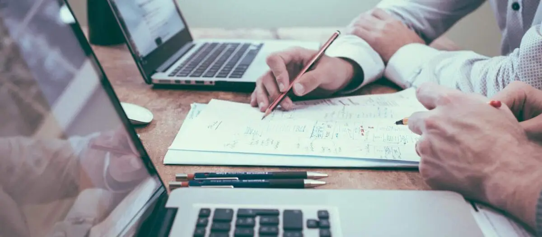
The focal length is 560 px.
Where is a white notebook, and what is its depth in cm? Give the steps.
Location: (300, 135)
Edges: (172, 143), (415, 135)
Apparent size = sqrt((415 - 172)**2 + (143 - 135)**2) = 243 px
Actual size ~ 24.0 cm
Depth = focal length * actual size / apparent size = 560 * 24.0 / 243 = 55.3 cm
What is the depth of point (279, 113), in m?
0.614
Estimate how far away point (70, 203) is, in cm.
38.7
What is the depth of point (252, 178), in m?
0.483
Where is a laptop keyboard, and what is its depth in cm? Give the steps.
Location: (218, 60)
Edges: (168, 75), (263, 45)
Apparent size = sqrt((263 - 168)**2 + (75 - 45)**2) = 100 px
Actual size ~ 13.5 cm
Depth = focal length * actual size / apparent size = 560 * 13.5 / 100 = 75.6 cm
